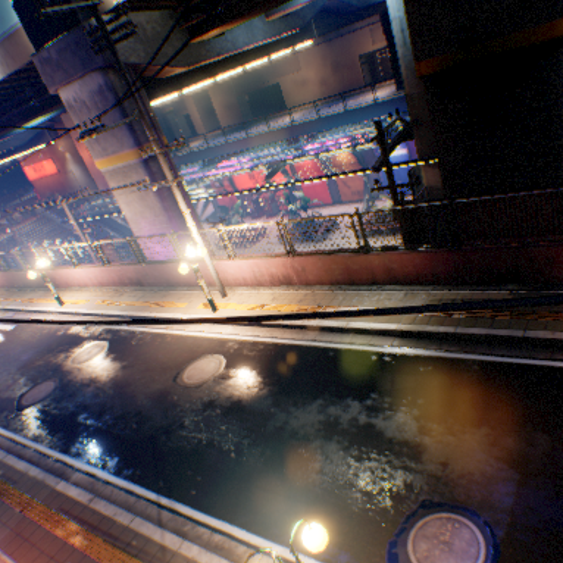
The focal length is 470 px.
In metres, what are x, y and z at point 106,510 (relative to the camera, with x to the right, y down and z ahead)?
(-3.42, 4.50, 8.96)

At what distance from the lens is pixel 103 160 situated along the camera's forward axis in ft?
63.9

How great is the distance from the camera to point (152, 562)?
7.55 m

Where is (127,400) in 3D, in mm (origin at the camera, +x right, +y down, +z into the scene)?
(-4230, 3299, 12772)

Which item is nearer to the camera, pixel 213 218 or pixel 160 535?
pixel 160 535

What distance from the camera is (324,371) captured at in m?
10.9

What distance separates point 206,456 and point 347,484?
3.28 metres

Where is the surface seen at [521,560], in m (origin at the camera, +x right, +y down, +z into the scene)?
(3.14, 3.67, 5.90)

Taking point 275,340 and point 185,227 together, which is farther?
point 185,227

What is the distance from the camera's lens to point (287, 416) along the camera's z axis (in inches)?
392

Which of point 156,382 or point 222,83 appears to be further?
point 222,83

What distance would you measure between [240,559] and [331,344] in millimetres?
5703

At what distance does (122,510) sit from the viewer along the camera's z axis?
882 cm

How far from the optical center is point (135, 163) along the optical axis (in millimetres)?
18610

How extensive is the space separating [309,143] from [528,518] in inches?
1068

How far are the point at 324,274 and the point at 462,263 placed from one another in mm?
4083

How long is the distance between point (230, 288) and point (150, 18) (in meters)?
10.3

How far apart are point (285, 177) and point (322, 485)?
1354 inches

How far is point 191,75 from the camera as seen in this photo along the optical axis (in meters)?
21.2

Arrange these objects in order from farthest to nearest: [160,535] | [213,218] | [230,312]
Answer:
1. [213,218]
2. [230,312]
3. [160,535]

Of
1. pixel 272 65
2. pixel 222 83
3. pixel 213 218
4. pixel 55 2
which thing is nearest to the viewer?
pixel 55 2

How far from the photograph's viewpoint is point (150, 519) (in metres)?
8.64

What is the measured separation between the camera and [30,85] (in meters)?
26.1
